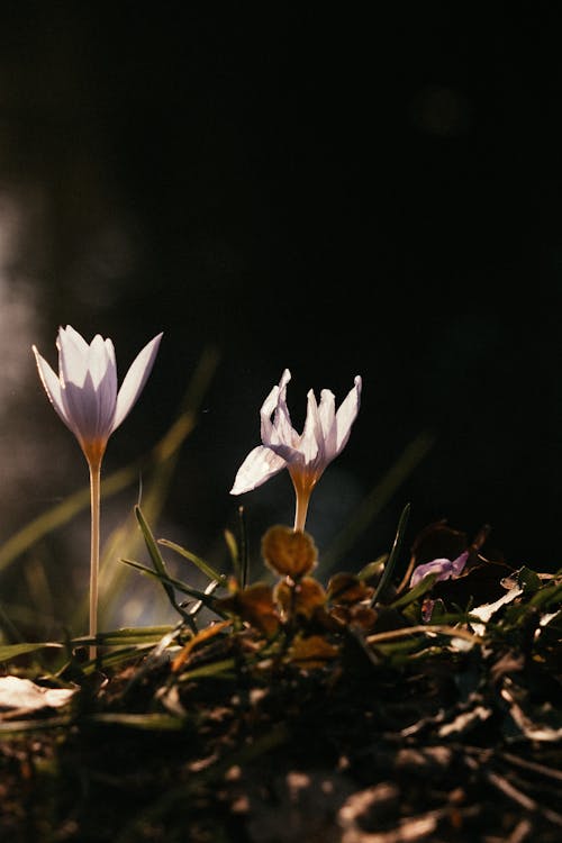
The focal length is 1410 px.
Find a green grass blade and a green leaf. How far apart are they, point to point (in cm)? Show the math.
Green grass blade: at (392, 554), depth ≈ 48.2 cm
Green leaf: at (161, 567), depth ≈ 47.2 cm
Gap across the image ≈ 7.8 cm
Depth gap = 48.2 − 47.2 = 1.0 cm
Total distance = √(gap across the image² + depth gap²) = √(7.8² + 1.0²) = 7.9 cm
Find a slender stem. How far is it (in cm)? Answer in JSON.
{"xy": [94, 550], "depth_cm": 47.6}
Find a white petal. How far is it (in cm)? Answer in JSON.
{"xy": [103, 383], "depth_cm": 48.9}
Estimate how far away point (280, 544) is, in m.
0.411
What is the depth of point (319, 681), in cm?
42.4
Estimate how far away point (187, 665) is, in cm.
43.6
